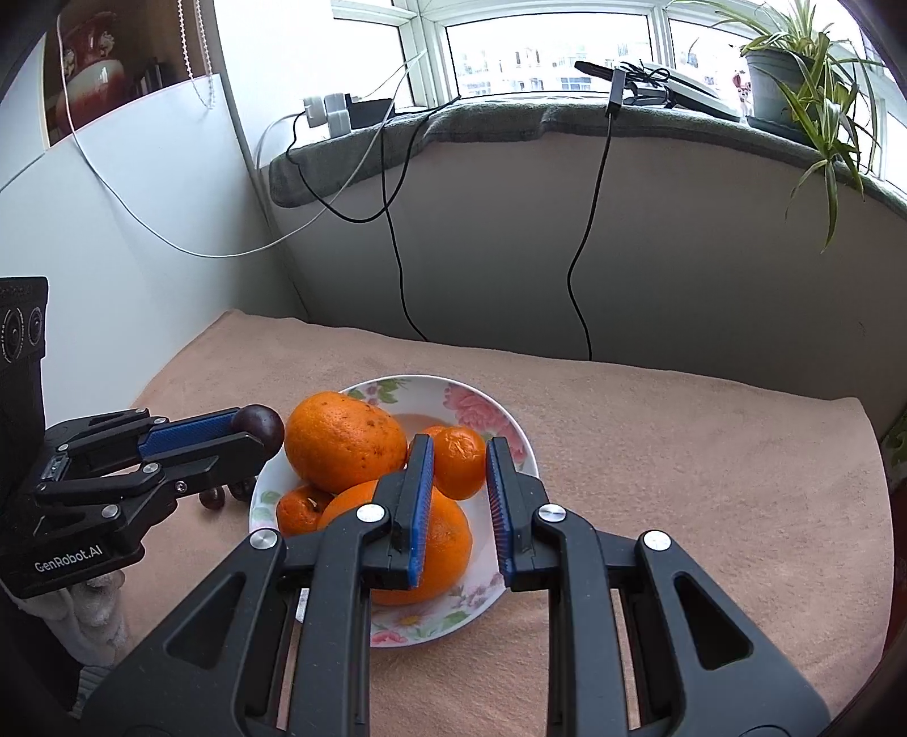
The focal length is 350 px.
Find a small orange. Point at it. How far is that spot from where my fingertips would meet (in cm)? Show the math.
Where the fingertips would meet: pixel (458, 454), depth ≈ 12.9 cm
Small orange: pixel (458, 449), depth ≈ 12.5 cm
Forward = object depth - fingertip depth = 12.5 - 12.9 = -0.4 cm
Right of the fingertips ≈ 0.0 cm
Down from the fingertips ≈ -0.3 cm
Straight-line distance = sqrt(forward^2 + right^2 + down^2) = sqrt((-0.4)^2 + 0.0^2 + (-0.3)^2) = 0.5 cm
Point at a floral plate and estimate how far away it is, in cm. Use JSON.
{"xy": [420, 402], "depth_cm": 23.7}
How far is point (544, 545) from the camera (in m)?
0.071
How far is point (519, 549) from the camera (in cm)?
7.0
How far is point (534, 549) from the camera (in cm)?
7.1
